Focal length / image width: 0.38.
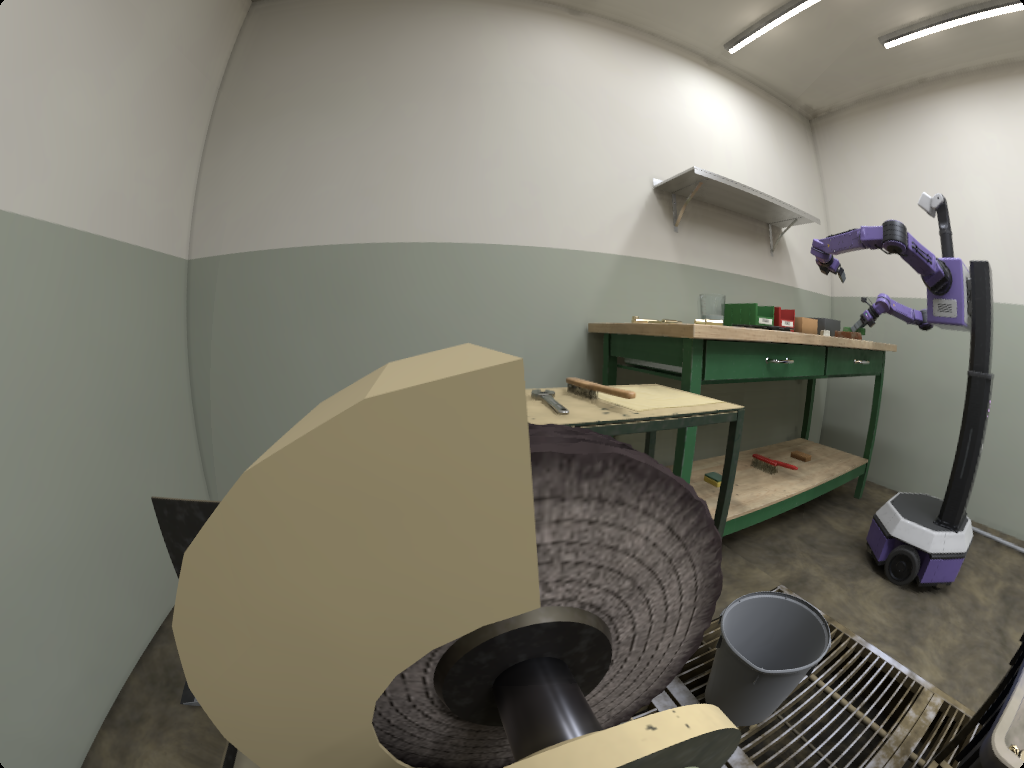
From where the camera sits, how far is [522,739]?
5.71 inches

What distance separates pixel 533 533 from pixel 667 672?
10.30 inches

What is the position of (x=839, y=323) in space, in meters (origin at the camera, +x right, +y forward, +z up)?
(1.935, 1.670, 0.357)

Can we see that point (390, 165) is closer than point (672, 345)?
No

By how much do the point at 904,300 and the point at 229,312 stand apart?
349.4 cm

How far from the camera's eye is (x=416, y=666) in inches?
7.52

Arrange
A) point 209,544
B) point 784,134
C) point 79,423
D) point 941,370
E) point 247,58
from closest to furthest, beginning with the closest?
point 209,544, point 79,423, point 247,58, point 941,370, point 784,134

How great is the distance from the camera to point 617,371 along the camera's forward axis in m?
1.610

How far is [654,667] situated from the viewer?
24.9 cm

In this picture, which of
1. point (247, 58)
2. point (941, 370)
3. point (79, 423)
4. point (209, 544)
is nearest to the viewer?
point (209, 544)

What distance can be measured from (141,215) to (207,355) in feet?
2.002

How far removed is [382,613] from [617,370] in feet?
5.139

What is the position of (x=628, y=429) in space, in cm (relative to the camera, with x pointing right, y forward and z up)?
(21.0, 66.8, -8.2)

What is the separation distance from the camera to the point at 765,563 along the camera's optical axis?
3.878 ft

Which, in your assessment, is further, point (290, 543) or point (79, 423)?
point (79, 423)

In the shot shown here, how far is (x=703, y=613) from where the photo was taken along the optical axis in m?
0.250

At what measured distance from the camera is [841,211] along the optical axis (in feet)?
5.820

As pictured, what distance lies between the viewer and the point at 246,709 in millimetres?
124

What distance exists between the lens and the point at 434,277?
136.3 centimetres

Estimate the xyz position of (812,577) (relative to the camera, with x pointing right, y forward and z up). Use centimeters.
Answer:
(115.0, 101.9, -74.1)

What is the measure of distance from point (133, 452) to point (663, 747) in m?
1.409

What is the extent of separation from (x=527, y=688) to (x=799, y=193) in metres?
2.878

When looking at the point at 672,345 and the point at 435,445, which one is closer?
the point at 435,445
